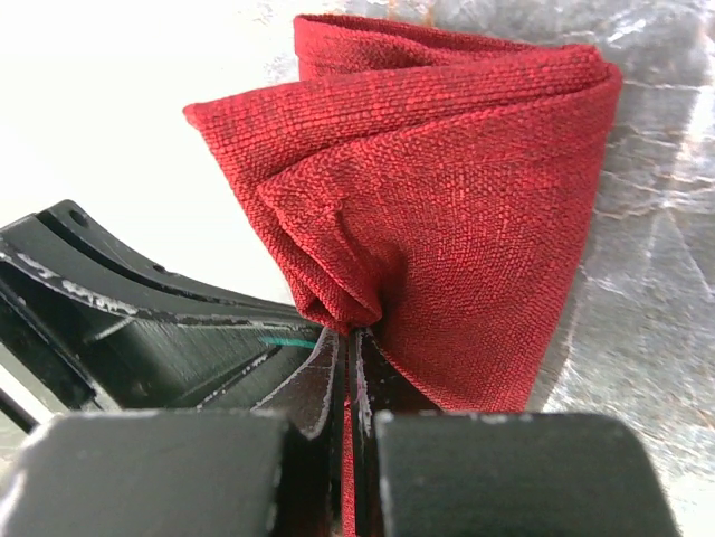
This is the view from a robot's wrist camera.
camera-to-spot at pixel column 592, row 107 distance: 8.6 centimetres
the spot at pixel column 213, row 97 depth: 21.4 centimetres
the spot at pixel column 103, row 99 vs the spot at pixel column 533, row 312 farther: the spot at pixel column 103, row 99
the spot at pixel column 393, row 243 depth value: 11.8 centimetres
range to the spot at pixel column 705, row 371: 9.4 centimetres
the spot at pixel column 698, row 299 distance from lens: 9.1 centimetres
